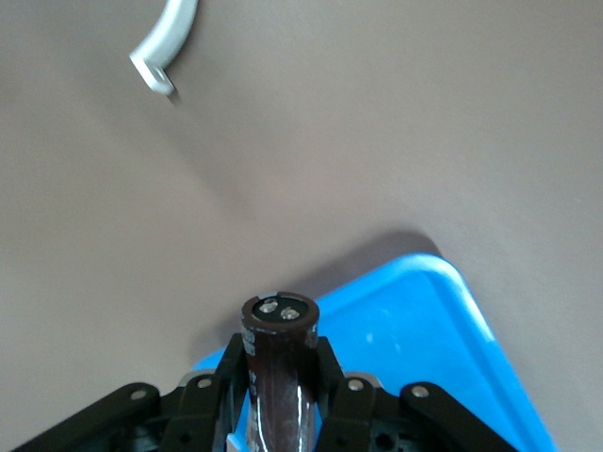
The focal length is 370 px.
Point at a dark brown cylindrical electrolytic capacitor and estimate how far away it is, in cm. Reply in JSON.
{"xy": [279, 320], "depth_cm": 13.0}
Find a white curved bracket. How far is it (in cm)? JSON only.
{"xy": [155, 52], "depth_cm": 26.0}
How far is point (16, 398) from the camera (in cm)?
39.9
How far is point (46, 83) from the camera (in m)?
0.293
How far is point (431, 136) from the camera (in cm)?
28.1
